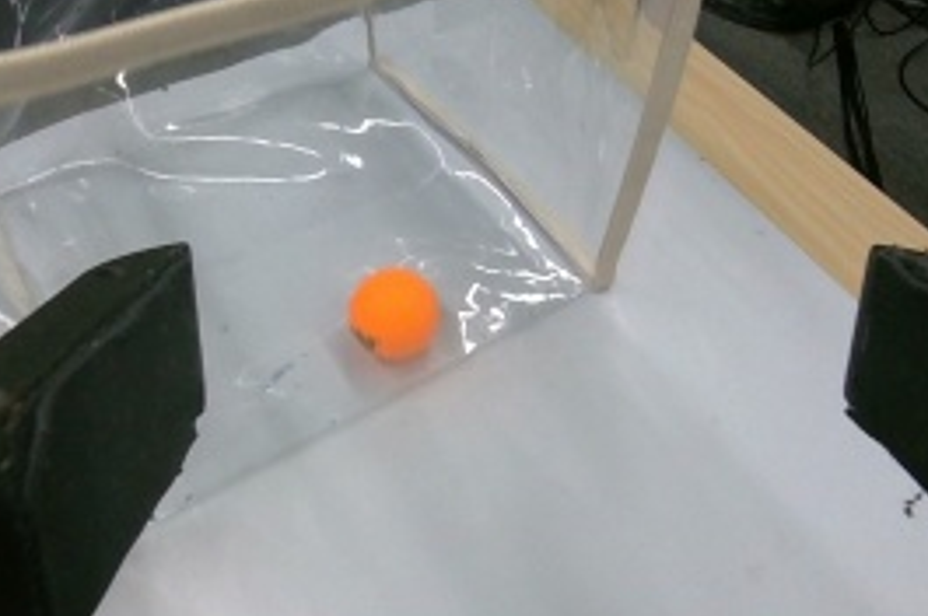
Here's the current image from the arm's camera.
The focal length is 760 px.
Quick check: width of the orange ball at pixel (x=393, y=306)?
A: 19 mm
B: 40 mm
B

